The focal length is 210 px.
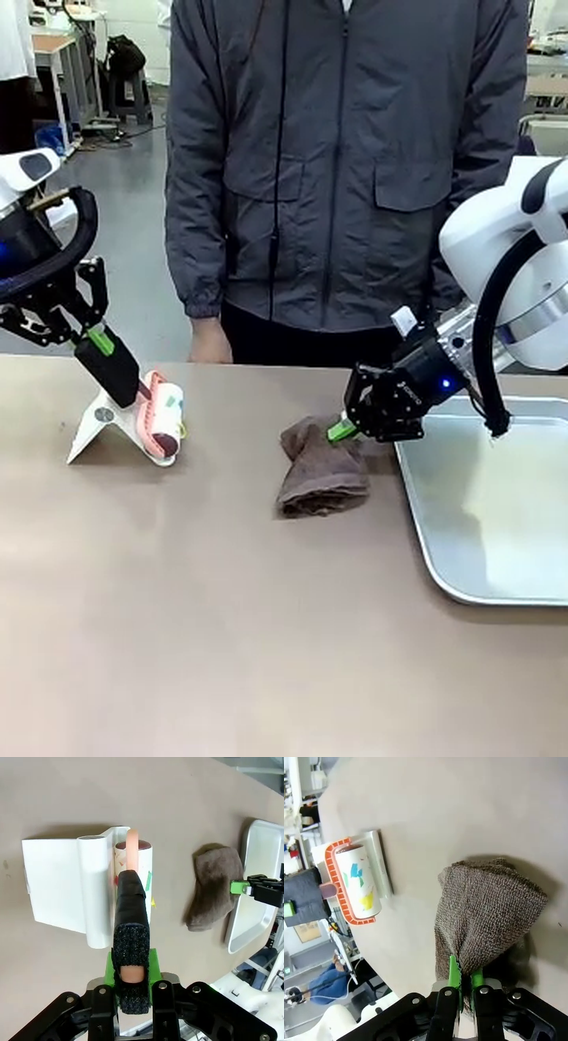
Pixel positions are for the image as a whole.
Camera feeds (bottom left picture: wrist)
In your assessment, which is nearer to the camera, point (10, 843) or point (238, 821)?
point (10, 843)

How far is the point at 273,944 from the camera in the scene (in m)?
1.684

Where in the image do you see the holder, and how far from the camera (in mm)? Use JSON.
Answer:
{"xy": [58, 887], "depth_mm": 211}

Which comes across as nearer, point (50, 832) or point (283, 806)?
point (50, 832)

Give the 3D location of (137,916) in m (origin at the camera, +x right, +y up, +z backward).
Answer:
(-0.002, -0.010, -0.115)

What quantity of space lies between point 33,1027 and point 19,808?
0.702 feet

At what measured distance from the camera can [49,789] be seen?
20.4cm

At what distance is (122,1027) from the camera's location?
0.436 m

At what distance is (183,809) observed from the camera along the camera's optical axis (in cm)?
32.0

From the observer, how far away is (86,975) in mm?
325

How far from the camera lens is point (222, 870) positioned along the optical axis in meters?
0.366

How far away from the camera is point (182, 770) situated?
0.293 metres

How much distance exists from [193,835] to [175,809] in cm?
6.1

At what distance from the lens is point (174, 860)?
13.65 inches

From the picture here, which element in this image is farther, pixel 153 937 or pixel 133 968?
pixel 153 937

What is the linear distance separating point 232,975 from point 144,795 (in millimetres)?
836

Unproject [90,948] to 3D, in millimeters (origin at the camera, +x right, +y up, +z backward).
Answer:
(-78, -75, -311)

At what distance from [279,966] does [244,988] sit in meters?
1.421
